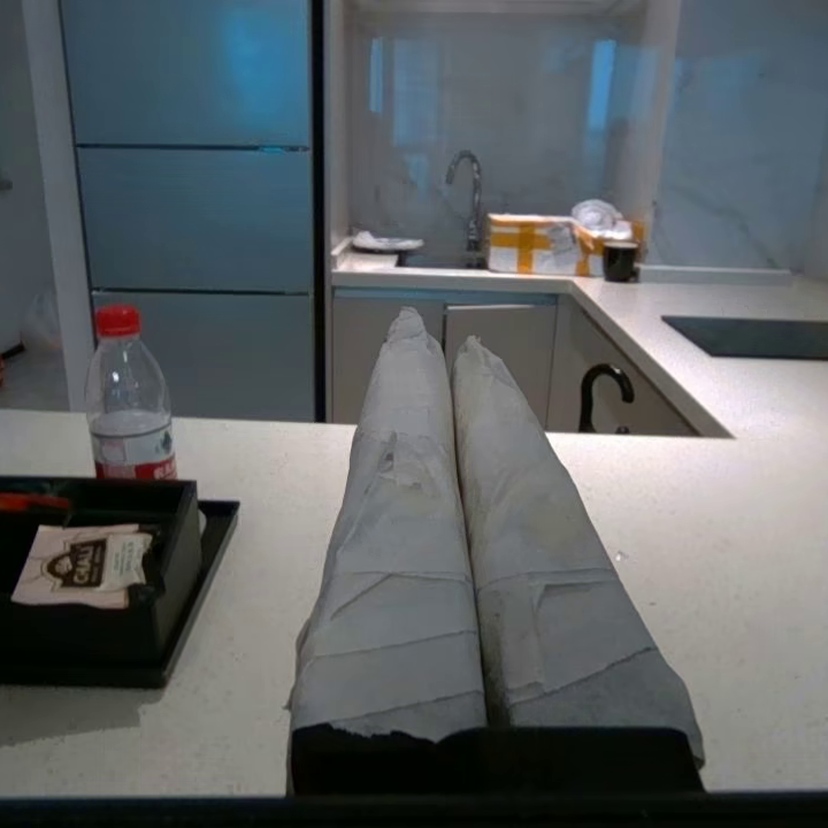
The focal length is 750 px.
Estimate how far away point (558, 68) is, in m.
2.417
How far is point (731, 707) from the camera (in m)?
0.473
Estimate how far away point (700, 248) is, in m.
2.046
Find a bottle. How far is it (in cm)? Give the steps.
Position in the image: (128, 400)
Endpoints: (119, 305), (134, 478)
Apparent span = √((134 − 119)² + (478 − 305)²) = 174 px
Physical span ≈ 13.2 cm
Depth = focal length × physical span ÷ apparent span = 750 × 13.2 ÷ 174 = 56.9 cm
